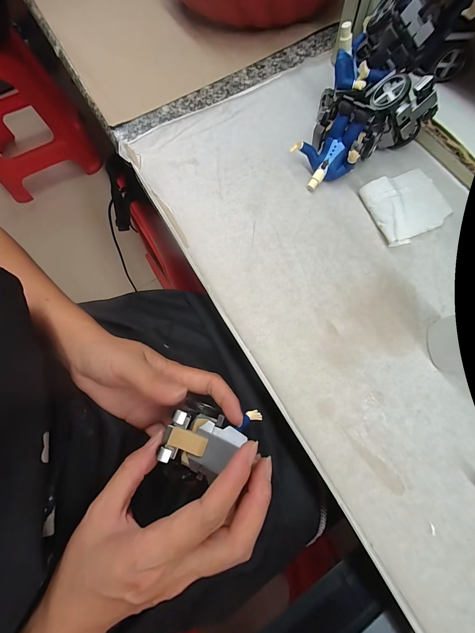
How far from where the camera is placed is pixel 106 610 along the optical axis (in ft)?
0.455

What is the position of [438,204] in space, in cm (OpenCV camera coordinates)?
(16.6, -9.3, 22.4)

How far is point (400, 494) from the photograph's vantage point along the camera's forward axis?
6.56 inches

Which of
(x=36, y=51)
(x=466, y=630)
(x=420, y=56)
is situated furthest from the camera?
(x=36, y=51)

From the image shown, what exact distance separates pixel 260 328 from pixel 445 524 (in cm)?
16.1

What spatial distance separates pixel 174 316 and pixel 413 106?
0.290m

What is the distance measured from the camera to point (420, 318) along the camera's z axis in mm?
200

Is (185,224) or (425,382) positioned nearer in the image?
(425,382)

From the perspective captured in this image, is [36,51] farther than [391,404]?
Yes

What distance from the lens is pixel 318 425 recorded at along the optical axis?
0.596 feet

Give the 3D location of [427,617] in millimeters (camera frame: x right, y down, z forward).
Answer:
(104, 165, 149)

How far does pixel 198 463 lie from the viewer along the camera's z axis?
173 mm

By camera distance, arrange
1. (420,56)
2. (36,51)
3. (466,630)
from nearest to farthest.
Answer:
(466,630)
(420,56)
(36,51)

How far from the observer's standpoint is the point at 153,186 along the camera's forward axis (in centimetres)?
24.5

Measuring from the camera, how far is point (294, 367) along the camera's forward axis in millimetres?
194

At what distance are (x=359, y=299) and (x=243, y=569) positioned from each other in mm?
260

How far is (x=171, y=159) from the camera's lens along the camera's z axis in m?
0.255

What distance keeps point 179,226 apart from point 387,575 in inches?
10.84

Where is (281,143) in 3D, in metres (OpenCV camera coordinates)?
(0.041, -0.162, 0.254)

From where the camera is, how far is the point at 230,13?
0.276 meters

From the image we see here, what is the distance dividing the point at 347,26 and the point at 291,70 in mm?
83

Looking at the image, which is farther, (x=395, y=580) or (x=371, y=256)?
(x=371, y=256)

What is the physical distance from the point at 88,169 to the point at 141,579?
4.655ft
